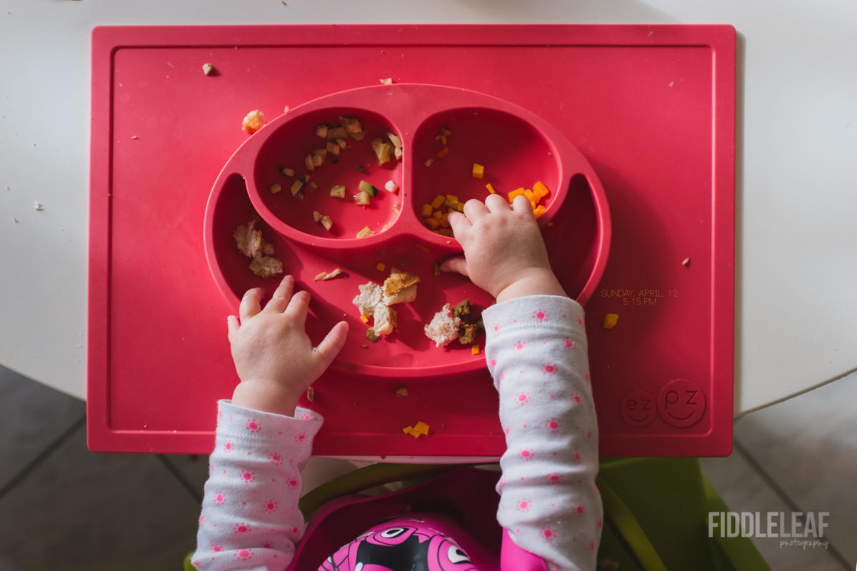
Prompt: Along the viewing direction, how far away is the red silicone placemat at pixel column 524, row 67?
Response: 35.8 cm

Prompt: Measure the red silicone placemat at pixel column 524, row 67 for me, longest side.
Response: 38.0 cm

